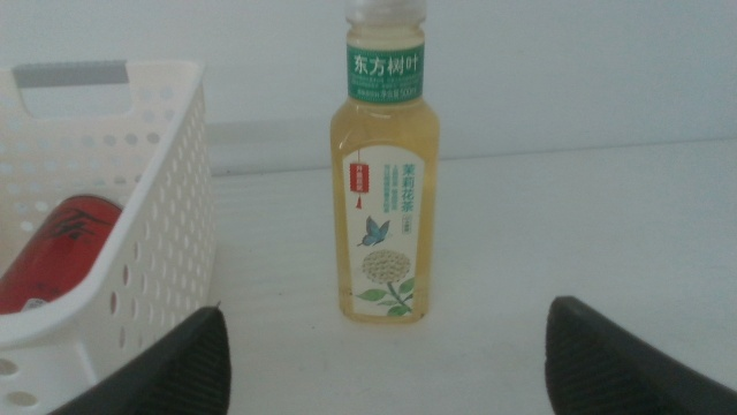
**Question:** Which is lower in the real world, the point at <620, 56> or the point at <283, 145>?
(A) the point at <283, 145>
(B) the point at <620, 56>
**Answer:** A

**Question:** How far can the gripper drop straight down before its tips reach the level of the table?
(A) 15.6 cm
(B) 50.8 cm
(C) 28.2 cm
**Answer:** A

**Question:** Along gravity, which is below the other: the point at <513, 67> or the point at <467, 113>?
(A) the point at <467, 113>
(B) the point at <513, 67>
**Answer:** A

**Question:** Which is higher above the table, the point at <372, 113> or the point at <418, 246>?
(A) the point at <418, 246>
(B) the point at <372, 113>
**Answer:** B

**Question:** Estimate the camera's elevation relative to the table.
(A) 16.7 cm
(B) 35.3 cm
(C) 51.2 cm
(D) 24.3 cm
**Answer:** D

